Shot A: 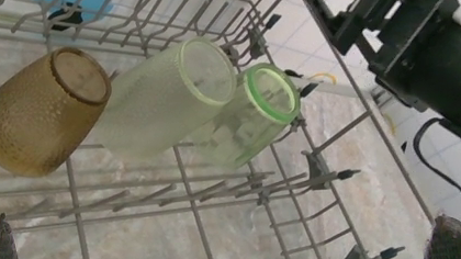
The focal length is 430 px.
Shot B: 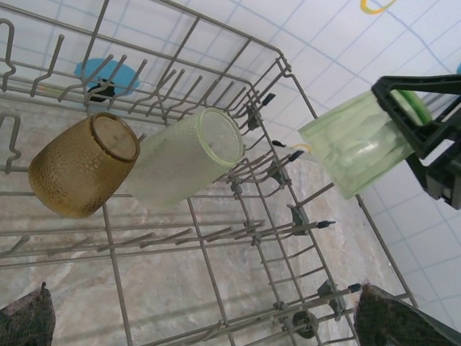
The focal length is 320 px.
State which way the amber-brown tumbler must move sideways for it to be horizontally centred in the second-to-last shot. Right
